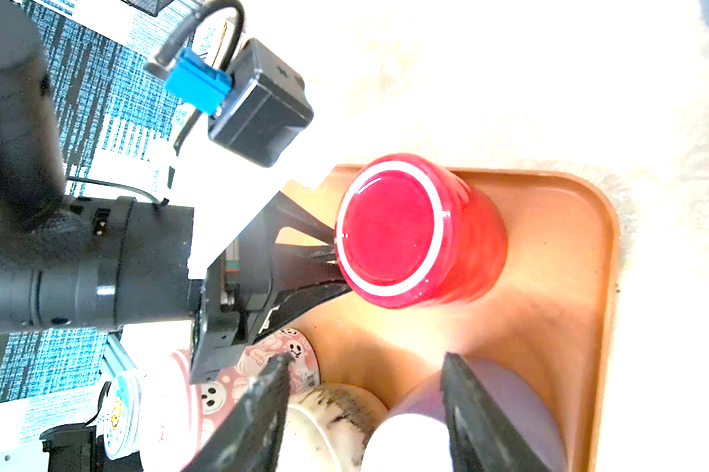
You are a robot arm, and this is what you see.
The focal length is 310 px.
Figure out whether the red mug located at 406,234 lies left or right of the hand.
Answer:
Right.
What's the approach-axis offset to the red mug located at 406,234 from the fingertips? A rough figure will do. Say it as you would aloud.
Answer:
Three inches.
